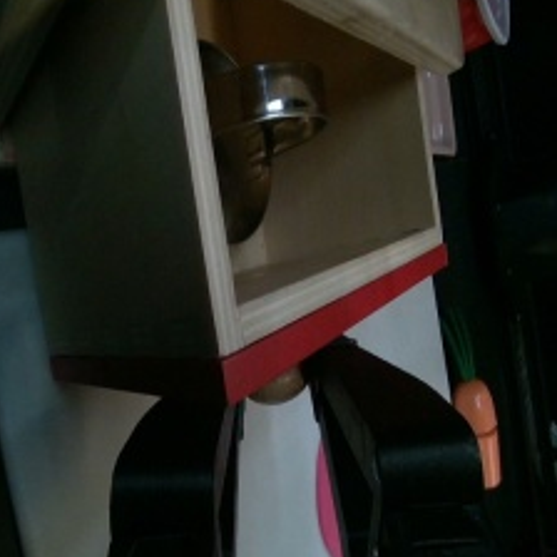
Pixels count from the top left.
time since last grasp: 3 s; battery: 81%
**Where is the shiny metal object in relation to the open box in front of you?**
Inside the box

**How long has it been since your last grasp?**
3 seconds

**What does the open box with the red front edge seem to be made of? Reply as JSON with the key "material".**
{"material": "wood"}

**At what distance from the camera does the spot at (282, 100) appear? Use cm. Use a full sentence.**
The spot at (282, 100) has a depth from the camera of 11.7 cm.

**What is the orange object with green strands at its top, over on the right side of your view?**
A toy carrot

